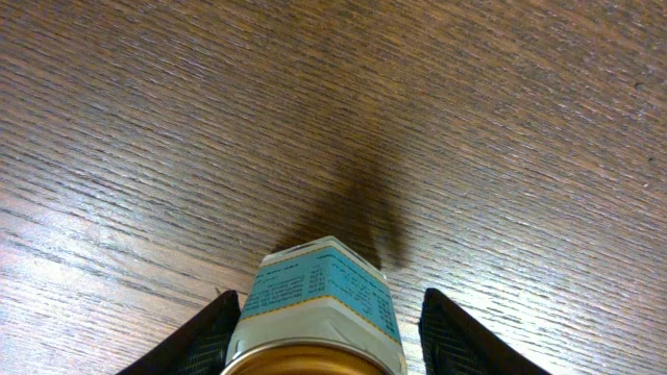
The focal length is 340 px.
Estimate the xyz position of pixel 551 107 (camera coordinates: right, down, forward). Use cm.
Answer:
(6.0, -2.2, 9.2)

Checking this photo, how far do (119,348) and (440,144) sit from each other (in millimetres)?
132

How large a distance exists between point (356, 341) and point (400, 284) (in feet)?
0.156

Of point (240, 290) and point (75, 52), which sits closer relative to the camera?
point (75, 52)

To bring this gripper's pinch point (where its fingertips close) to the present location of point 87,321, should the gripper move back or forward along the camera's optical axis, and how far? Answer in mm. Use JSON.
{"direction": "forward", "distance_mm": 22}

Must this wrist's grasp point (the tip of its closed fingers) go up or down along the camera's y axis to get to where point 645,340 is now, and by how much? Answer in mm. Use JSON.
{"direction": "down", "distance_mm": 19}

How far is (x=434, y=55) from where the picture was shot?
0.290ft

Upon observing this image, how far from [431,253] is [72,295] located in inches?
4.77

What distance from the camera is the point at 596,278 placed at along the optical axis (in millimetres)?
109

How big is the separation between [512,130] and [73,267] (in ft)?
0.470

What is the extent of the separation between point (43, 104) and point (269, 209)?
2.72 inches

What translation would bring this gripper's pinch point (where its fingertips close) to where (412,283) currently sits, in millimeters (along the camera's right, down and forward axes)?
(26, -2, 16)

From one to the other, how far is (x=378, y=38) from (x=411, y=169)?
0.037 meters

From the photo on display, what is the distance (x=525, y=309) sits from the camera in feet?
0.372

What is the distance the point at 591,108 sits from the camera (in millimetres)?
92

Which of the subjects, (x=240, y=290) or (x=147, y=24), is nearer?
(x=147, y=24)

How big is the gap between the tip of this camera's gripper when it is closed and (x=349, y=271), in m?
0.013

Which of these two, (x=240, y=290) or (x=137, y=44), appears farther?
(x=240, y=290)

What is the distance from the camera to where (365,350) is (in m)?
0.066

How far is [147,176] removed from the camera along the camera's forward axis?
0.100m

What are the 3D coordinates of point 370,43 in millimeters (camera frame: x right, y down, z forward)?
(9, -38, 88)

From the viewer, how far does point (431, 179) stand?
9.9cm

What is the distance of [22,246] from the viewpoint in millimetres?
108

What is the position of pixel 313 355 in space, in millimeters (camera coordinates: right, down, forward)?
(-4, 31, 62)

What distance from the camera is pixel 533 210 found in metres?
0.102
